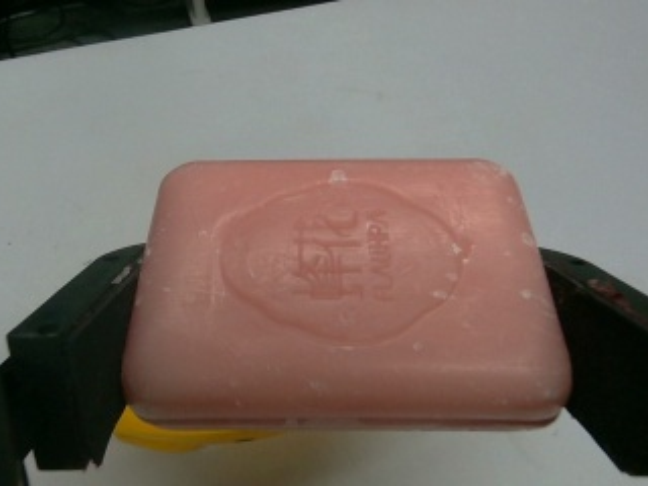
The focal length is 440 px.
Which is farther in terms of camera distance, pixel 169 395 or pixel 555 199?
pixel 555 199

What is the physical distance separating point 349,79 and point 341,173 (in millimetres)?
236

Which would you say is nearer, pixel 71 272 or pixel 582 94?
pixel 71 272

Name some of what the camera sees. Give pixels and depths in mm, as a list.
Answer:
- soap bar (343, 294): 75 mm

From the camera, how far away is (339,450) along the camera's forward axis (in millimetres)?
173

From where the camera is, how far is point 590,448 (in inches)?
7.16

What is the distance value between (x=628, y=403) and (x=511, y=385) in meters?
0.018

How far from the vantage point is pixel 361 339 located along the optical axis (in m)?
0.072

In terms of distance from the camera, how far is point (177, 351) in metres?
0.070

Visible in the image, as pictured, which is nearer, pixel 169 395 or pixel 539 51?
pixel 169 395

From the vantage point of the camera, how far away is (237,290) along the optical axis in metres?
0.075

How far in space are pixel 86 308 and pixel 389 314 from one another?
0.049 metres

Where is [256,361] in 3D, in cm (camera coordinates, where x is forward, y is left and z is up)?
(7.0, 1.1, -1.9)

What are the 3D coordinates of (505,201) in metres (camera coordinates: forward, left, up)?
(0.087, -0.034, 0.008)

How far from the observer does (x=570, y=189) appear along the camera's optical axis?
26.0cm

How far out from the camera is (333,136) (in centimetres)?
27.1

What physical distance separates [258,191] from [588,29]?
38.4 centimetres

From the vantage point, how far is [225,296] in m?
0.075
